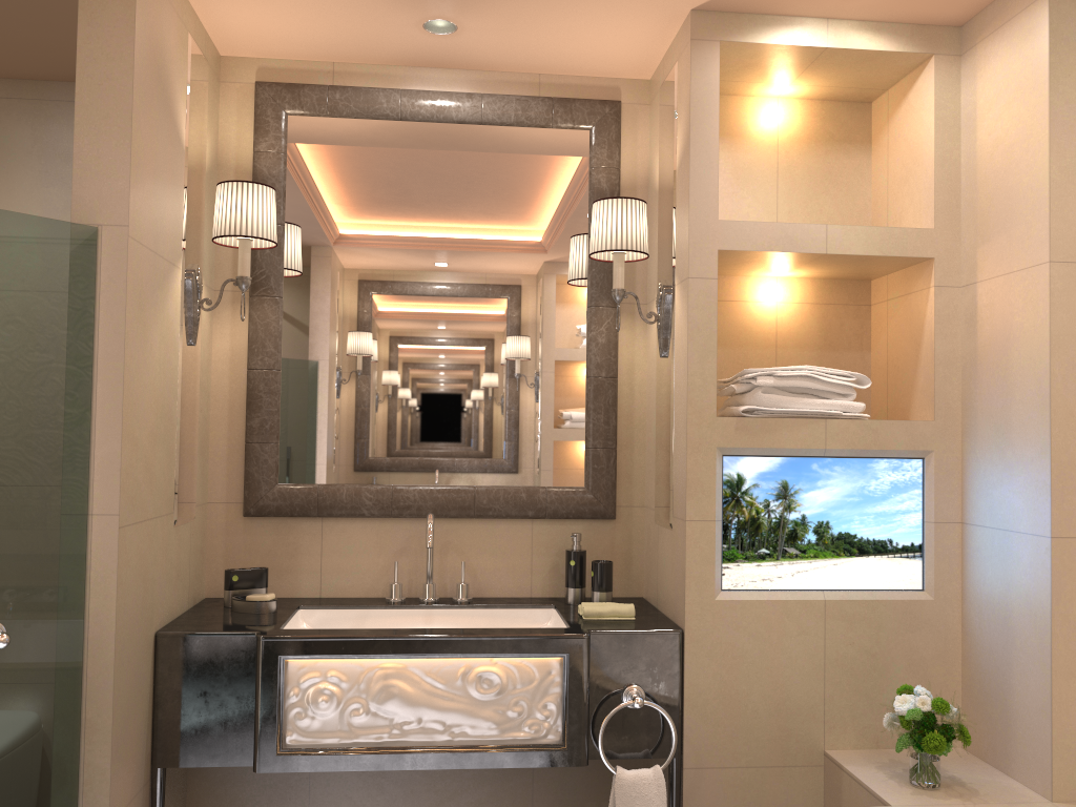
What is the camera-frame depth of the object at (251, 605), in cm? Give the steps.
Opposite edges: (232, 604), (276, 603)
Actual size across the view ≈ 12.1 cm
Size in the image = √((276 − 232)² + (604 − 603)²) = 44 px
Focal length ≈ 930 px
Distance from the camera = focal length × actual size ÷ size in the image = 930 × 12.1 ÷ 44 = 255.8 cm
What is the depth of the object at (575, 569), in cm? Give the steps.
Opposite edges: (576, 532), (574, 606)
Actual size across the view ≈ 22.0 cm
Size in the image = √((576 − 574)² + (606 − 532)²) = 74 px
Distance from the camera = focal length × actual size ÷ size in the image = 930 × 22.0 ÷ 74 = 276.5 cm
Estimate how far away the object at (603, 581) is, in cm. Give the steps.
Opposite edges: (602, 559), (601, 602)
Actual size across the view ≈ 12.4 cm
Size in the image = √((602 − 601)² + (602 − 559)²) = 43 px
Distance from the camera = focal length × actual size ÷ size in the image = 930 × 12.4 ÷ 43 = 268.2 cm
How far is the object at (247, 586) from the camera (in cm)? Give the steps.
Opposite edges: (224, 586), (267, 586)
Actual size across the view ≈ 12.6 cm
Size in the image = 267 − 224 = 43 px
Distance from the camera = focal length × actual size ÷ size in the image = 930 × 12.6 ÷ 43 = 272.5 cm
